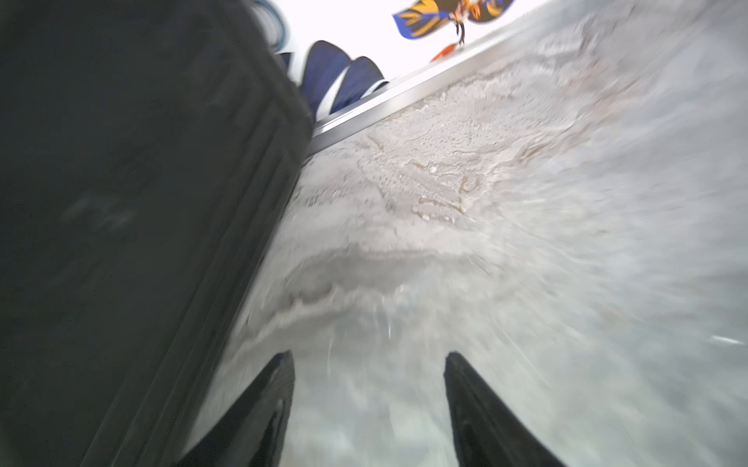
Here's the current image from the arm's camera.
<question>Please report the left/right offset of the black case seen at column 142, row 202 from the gripper.</question>
<answer>left by 11.3 centimetres</answer>
<question>up or down in the picture so the gripper points at the black case seen at column 142, row 202</question>
<answer>up</answer>
<question>Along the approach axis only, how far from the fingertips to the black case seen at column 142, row 202?</question>
<answer>5.7 centimetres</answer>
